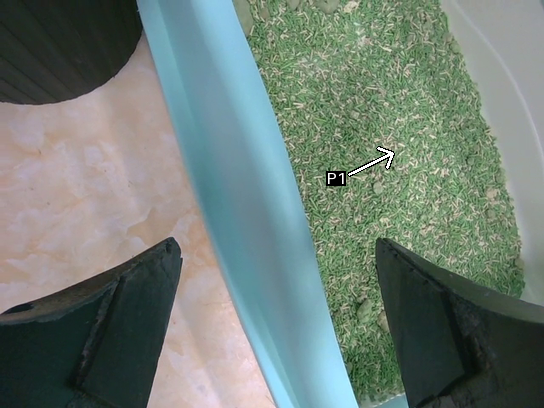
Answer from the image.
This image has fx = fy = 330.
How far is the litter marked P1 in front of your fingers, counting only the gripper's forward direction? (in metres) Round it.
0.15 m
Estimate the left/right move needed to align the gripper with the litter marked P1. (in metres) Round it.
0.10 m right
